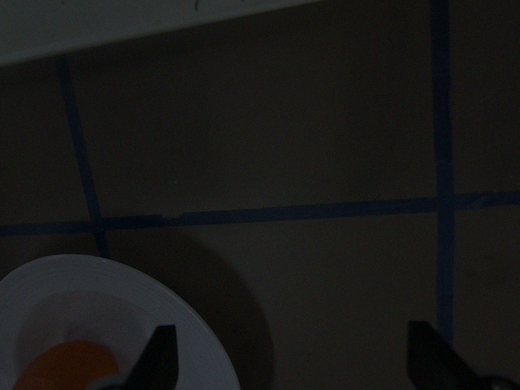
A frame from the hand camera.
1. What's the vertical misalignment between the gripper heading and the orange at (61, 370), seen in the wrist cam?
8.0 cm down.
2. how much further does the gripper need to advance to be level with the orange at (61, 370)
Estimated 10.1 cm.
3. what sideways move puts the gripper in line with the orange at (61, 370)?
Maybe 15.6 cm to the left.
